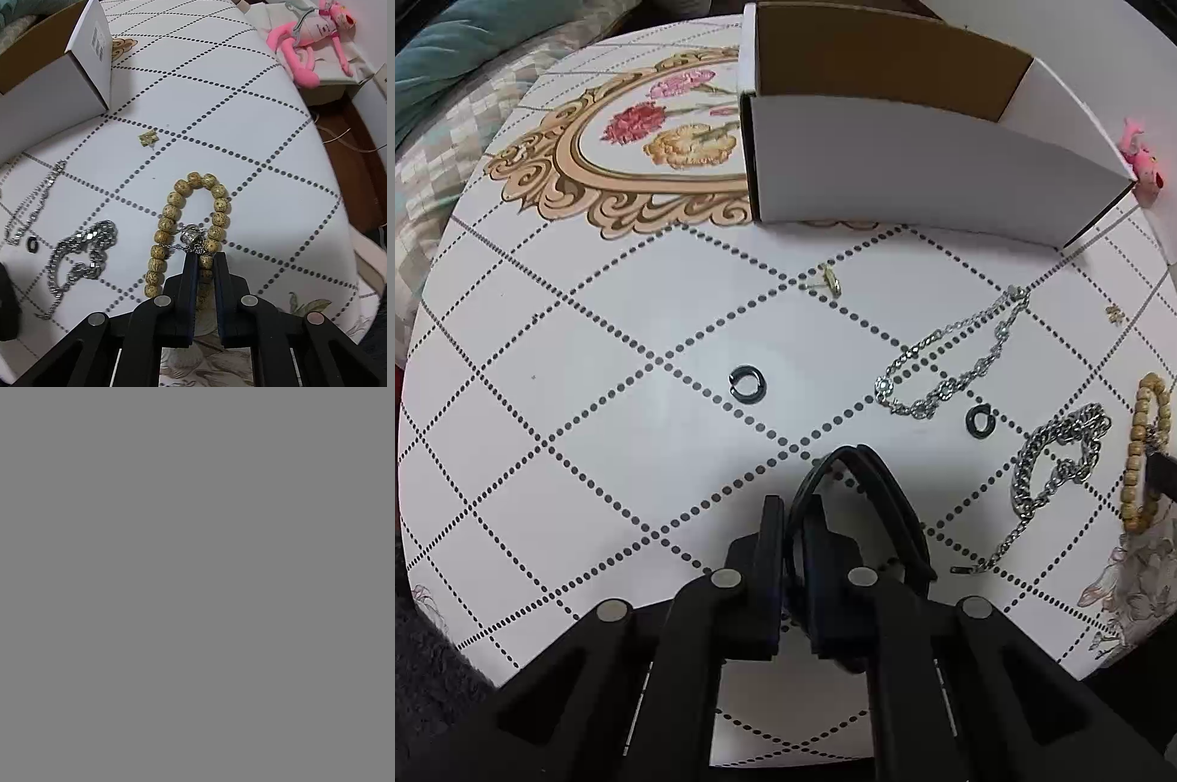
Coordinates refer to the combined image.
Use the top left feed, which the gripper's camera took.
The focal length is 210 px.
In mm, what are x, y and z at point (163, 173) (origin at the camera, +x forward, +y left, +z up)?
(143, 20, 13)

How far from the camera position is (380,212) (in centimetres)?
51.7

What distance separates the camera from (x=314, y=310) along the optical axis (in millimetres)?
110

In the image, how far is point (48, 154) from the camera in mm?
159

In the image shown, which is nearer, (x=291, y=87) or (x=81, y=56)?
(x=81, y=56)

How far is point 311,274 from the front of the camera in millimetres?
117

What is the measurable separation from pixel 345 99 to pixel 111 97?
0.768 metres

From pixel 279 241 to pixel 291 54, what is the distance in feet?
1.804

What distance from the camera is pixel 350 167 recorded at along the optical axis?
0.567 metres

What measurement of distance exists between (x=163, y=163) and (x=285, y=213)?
0.287 feet

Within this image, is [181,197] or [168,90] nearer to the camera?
[181,197]

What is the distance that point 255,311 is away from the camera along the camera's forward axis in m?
0.066

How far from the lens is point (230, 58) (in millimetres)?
167

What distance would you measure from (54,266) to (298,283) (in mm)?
174

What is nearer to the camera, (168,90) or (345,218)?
(345,218)

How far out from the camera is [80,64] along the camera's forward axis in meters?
0.111

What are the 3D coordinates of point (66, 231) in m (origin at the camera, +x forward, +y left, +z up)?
(0.139, 0.096, -0.027)
